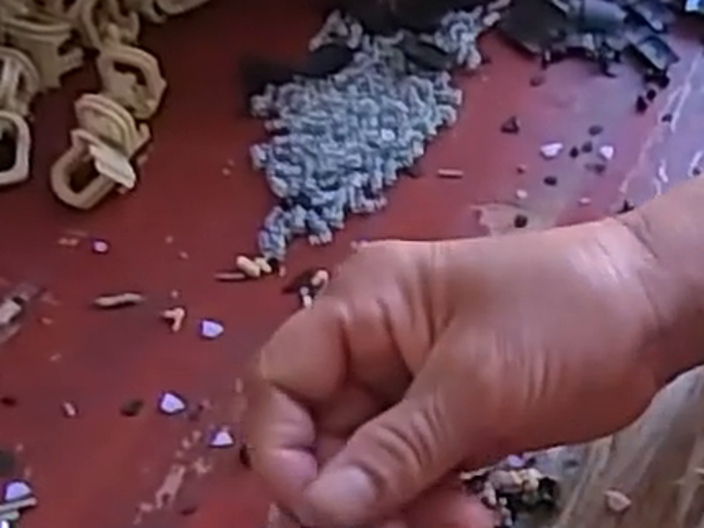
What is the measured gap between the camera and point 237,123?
0.449 metres

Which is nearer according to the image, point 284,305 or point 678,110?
point 284,305

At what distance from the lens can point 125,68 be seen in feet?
1.495

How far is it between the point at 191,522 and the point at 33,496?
0.048m

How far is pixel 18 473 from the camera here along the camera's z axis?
35.6cm

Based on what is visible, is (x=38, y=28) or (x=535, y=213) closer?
(x=535, y=213)

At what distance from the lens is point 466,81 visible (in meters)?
0.453

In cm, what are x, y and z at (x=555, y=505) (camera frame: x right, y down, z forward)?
(6.0, 7.2, 31.9)

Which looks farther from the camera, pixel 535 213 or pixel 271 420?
pixel 535 213

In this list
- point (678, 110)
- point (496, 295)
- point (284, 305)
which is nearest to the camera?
point (496, 295)

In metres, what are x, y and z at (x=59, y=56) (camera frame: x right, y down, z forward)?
(-0.108, -0.078, 0.465)

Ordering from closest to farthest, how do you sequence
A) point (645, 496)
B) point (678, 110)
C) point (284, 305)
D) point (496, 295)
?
point (496, 295), point (645, 496), point (284, 305), point (678, 110)

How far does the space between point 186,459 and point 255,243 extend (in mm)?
86

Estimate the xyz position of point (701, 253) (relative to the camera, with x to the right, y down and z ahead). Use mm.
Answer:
(86, -3, 264)

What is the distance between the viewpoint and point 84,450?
358 millimetres

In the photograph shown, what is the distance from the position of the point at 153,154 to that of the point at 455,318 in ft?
0.692

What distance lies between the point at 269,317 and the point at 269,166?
0.066 metres

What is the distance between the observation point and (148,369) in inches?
14.74

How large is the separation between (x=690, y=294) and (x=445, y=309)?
0.061 metres

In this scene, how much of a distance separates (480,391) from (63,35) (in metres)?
0.279

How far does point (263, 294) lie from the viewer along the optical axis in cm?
39.1

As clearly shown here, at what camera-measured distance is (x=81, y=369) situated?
37.8 cm

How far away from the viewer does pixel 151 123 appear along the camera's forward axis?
1.470 ft
